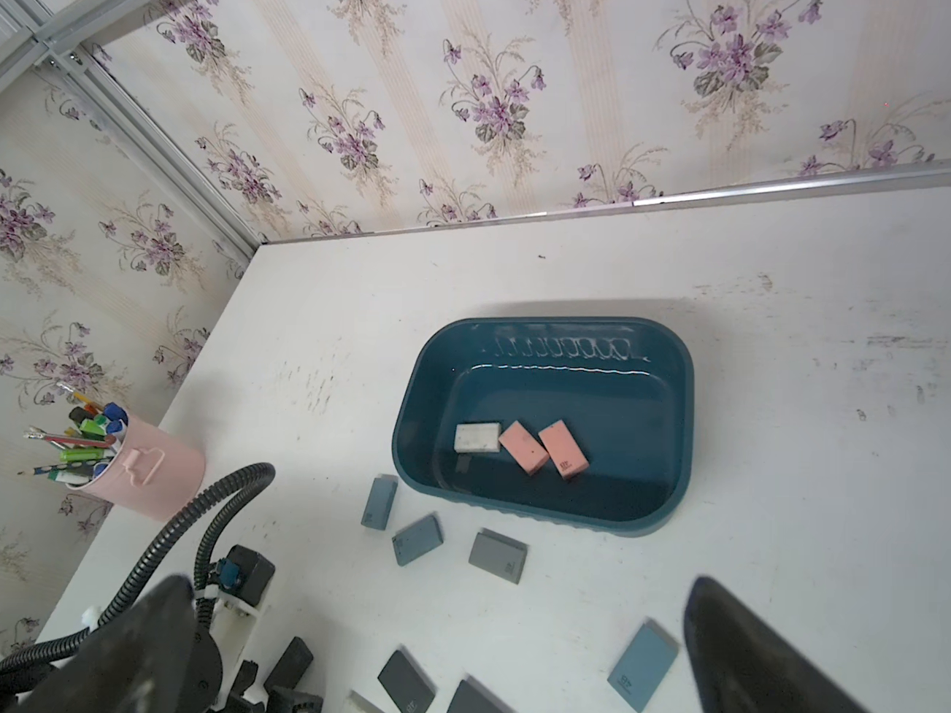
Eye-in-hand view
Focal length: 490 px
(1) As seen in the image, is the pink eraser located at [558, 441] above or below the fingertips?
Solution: Above
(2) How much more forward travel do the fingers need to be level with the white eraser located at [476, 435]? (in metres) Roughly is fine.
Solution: 0.32 m
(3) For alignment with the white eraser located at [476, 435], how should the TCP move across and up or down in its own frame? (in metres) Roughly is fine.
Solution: Right 0.04 m, then down 0.21 m
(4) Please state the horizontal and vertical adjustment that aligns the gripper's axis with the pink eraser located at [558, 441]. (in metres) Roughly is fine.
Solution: Right 0.11 m, then down 0.19 m
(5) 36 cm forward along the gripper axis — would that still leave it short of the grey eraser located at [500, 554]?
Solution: Nope
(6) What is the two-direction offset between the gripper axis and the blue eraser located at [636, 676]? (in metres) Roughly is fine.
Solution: Right 0.14 m, then down 0.26 m
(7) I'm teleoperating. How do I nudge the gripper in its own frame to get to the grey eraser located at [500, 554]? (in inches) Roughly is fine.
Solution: Right 2 in, then down 10 in, then forward 9 in
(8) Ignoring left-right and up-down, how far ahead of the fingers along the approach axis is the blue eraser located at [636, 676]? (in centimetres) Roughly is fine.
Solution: 14 cm
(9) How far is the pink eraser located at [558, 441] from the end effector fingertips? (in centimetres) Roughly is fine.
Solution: 36 cm
